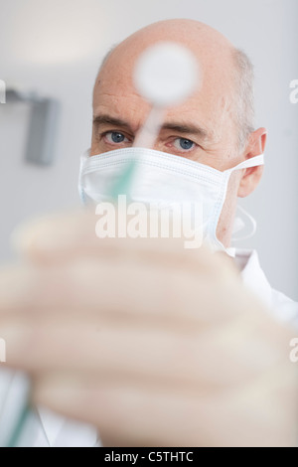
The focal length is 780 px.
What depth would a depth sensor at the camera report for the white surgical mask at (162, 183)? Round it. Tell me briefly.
It's 77 cm away.
